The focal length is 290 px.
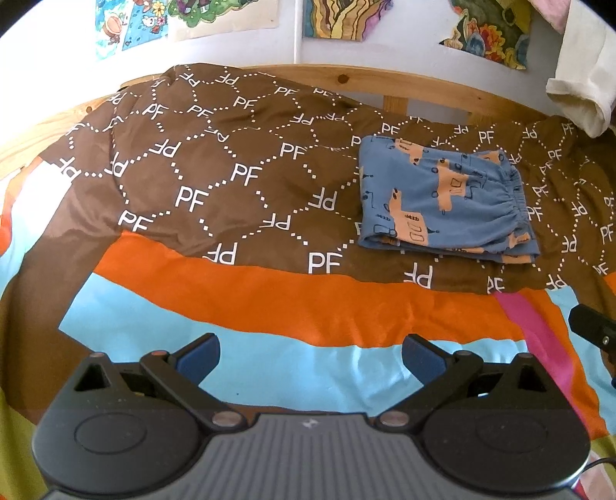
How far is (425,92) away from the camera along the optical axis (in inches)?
17.78

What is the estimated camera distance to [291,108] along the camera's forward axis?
1.282ft

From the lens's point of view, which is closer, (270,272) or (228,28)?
(270,272)

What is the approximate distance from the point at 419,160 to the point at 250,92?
280 mm

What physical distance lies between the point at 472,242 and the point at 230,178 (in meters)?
0.270

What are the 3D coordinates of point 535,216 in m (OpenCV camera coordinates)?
(0.302, -0.066, 0.295)

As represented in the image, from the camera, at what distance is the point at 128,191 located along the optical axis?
24.5 centimetres

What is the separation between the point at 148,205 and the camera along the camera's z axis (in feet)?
0.837

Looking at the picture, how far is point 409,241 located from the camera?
0.845ft

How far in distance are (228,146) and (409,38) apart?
0.465 m

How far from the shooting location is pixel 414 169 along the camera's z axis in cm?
31.3

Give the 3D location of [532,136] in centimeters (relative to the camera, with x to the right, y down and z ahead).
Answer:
(41.0, -23.9, 37.0)

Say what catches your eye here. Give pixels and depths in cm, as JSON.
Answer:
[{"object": "quilt", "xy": [269, 307], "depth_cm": 23.8}]

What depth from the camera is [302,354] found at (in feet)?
0.687

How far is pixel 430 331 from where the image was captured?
0.734ft

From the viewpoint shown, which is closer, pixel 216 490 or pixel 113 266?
pixel 216 490

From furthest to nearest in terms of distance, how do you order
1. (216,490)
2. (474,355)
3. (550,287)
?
(550,287) → (474,355) → (216,490)

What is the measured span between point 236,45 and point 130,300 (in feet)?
1.867
